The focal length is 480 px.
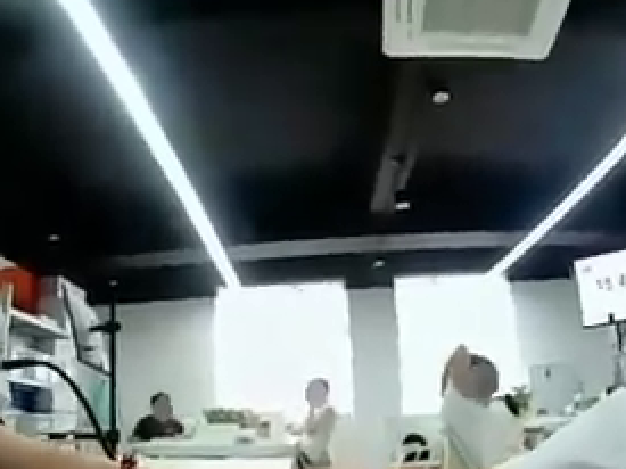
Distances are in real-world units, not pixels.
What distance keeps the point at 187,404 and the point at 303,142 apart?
11.749 ft

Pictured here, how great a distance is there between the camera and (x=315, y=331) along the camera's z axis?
5.869 metres

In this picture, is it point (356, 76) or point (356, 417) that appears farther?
point (356, 417)

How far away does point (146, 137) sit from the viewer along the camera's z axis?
2.729m

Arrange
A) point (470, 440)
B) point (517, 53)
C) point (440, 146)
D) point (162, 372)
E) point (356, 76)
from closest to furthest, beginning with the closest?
point (470, 440)
point (517, 53)
point (356, 76)
point (440, 146)
point (162, 372)

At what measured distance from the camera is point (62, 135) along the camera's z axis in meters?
2.840

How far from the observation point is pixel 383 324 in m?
6.059

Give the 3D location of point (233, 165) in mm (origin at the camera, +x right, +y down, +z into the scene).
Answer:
(-592, -536, 3662)

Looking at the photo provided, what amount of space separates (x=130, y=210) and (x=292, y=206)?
145.2 cm

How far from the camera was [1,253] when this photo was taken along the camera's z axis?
407.0 cm

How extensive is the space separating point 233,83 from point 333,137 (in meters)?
0.908

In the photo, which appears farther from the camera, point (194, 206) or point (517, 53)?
point (194, 206)

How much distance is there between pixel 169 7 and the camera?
2.130 m

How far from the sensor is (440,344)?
5993 millimetres

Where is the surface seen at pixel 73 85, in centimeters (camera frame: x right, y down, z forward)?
(-129.9, -91.8, 245.6)

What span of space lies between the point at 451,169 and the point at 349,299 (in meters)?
2.787

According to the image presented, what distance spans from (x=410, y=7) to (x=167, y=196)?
104.18 inches

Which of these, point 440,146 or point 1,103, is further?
point 440,146

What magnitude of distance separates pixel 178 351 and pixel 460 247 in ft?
12.216

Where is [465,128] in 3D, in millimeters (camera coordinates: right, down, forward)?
(1106, -756, 3239)

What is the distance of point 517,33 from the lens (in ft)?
6.725

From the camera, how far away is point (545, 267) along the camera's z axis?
6.171 m

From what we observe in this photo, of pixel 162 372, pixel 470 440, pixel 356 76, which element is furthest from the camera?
pixel 162 372
